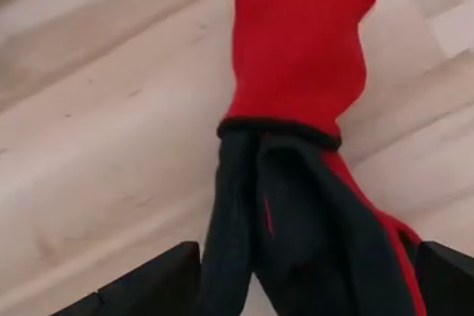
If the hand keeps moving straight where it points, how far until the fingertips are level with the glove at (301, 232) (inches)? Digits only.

1.9

